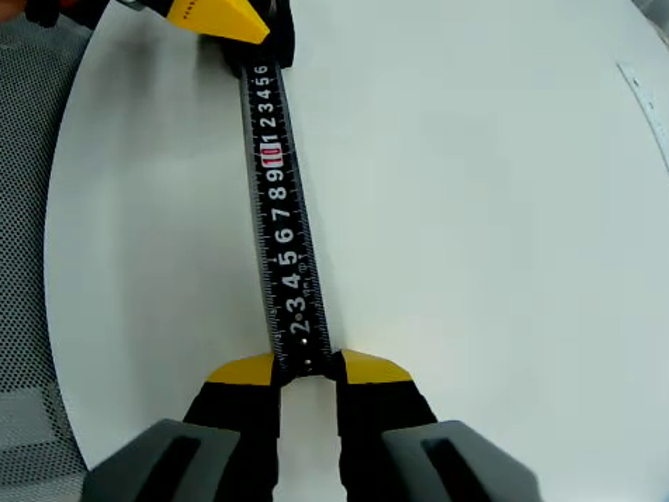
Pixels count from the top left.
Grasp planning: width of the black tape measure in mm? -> I'd put it at 23 mm.
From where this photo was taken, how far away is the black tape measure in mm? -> About 119 mm from the camera.
